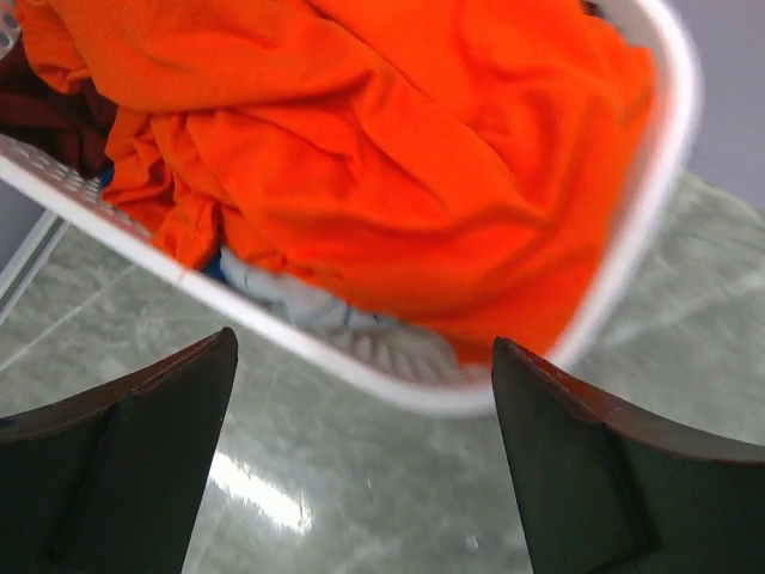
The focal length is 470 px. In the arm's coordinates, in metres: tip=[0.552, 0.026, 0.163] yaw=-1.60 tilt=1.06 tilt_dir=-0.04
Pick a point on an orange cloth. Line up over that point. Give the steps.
Orange cloth: at (418, 156)
Where the gripper would land: (366, 354)
Offset right in the image ≈ 0.020 m
Offset up in the image ≈ 0.072 m
Image right, in the arm's axes = (cos(yaw), sin(yaw)) = (cos(-1.60), sin(-1.60)) = (-0.029, -1.000)
Image up, in the arm's axes = (-sin(yaw), cos(yaw)) = (1.000, -0.029)
Move = offset right · image right + offset up · image up = 0.020 · (-0.029, -1.000) + 0.072 · (1.000, -0.029) = (0.071, -0.022) m
New position = tip + move = (0.552, 0.026) + (0.071, -0.022) = (0.623, 0.004) m
Distance to move = √(0.071² + (-0.022)²) = 0.074 m
Already lined up (within 0.02 m)? 0.074 ≥ 0.02, so no
